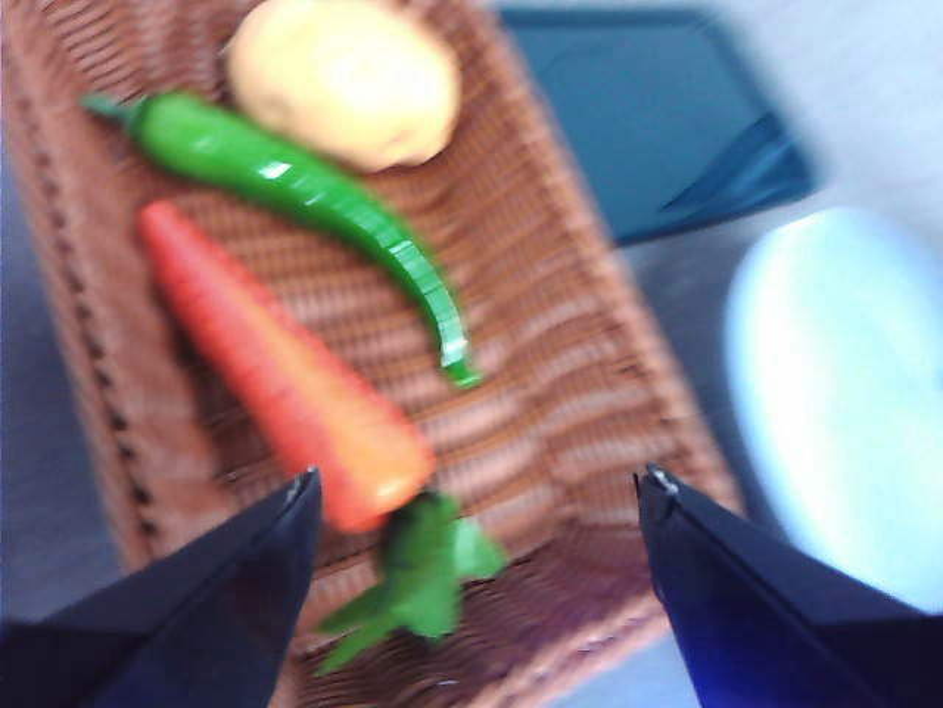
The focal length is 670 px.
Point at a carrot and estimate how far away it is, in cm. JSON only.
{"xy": [321, 419], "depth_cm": 22.4}
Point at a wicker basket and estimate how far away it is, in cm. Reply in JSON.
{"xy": [584, 398], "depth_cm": 28.2}
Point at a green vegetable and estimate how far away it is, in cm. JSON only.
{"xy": [201, 140], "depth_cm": 24.5}
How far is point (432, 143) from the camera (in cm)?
29.9
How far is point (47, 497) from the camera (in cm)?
22.6
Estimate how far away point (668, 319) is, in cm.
36.3
